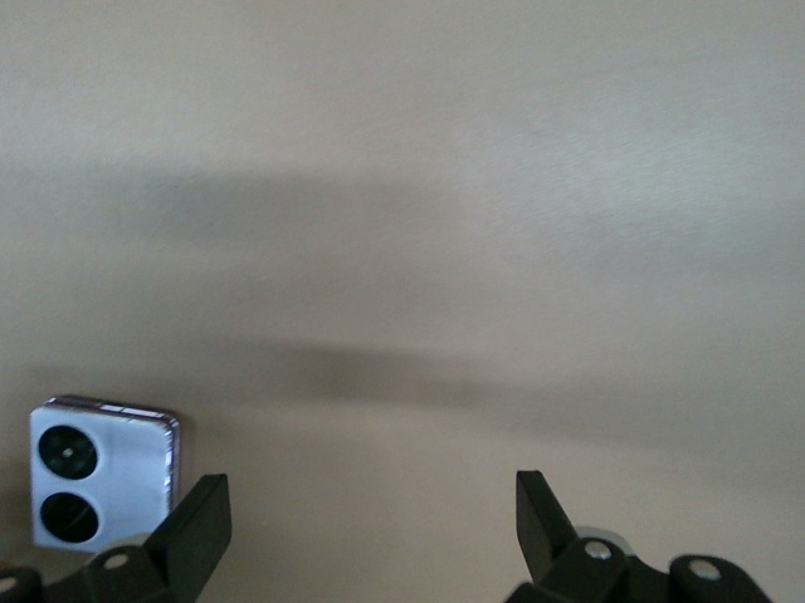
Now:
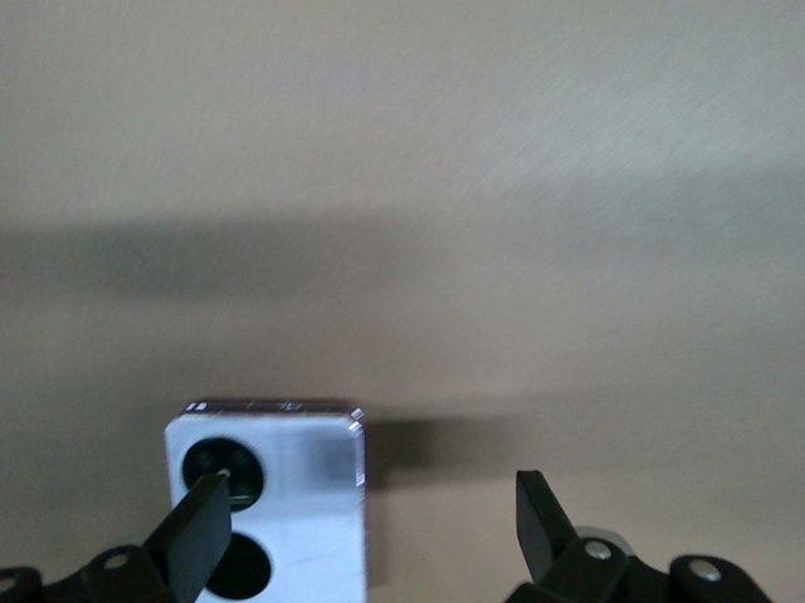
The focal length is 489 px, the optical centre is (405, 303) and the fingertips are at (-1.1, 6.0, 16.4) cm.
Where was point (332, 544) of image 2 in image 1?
[143, 511]
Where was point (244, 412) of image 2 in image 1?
[91, 410]
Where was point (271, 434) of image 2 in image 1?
[104, 429]
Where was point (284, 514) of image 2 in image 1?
[110, 486]
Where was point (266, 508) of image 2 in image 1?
[96, 480]
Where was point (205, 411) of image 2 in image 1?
[61, 405]
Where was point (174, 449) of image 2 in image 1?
[35, 429]
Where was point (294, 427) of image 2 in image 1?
[122, 427]
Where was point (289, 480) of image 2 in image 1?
[115, 462]
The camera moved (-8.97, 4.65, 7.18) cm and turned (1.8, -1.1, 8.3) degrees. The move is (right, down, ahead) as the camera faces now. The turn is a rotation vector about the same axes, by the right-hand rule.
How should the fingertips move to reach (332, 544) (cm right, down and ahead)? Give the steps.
Same point in image 1: (143, 511)
Lens distortion: small
Corrected for the turn = (143, 511) rotated by (-1.8, 1.1, -8.3) degrees = (185, 563)
Parallax in x = 185 − 332 = -147 px
Pixels from centre = 185 − 405 = -220 px
Depth = (focal length × move right − pixels from centre × move ahead) / parallax = (489 × (-8.97) − (-220) × 7.18) / (-147) = (-4386.33 − (-1579.6)) / (-147) = -2806.73 / (-147) = 19.1 cm
Right of the camera = (x − centre x) × depth / focal length = (332 − 405) × 19.1 / 489 = -2.9 cm
Down from the camera = (y − centre y) × depth / focal length = (544 − 303) × 19.1 / 489 = 9.4 cm
From the fingertips = (right, down, depth) − fingertips = (-2.9, 9.4, 19.1) − (-1.1, 6.0, 16.4) = (-1.8, 3.4, 2.7) cm
Between the fingers? no
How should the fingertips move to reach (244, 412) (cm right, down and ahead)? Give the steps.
Same point in image 1: (91, 410)
Lens distortion: small
Corrected for the turn = (91, 410) rotated by (-1.8, 1.1, -8.3) degrees = (121, 468)
Parallax in x = 121 − 244 = -123 px
Pixels from centre = 121 − 405 = -284 px
Depth = (focal length × move right − pixels from centre × move ahead) / parallax = (489 × (-8.97) − (-284) × 7.18) / (-123) = (-4386.33 − (-2039.12)) / (-123) = -2347.21 / (-123) = 19.1 cm
Right of the camera = (x − centre x) × depth / focal length = (244 − 405) × 19.1 / 489 = -6.3 cm
Down from the camera = (y − centre y) × depth / focal length = (412 − 303) × 19.1 / 489 = 4.3 cm
From the fingertips = (right, down, depth) − fingertips = (-6.3, 4.3, 19.1) − (-1.1, 6.0, 16.4) = (-5.2, -1.7, 2.7) cm
Between the fingers? no
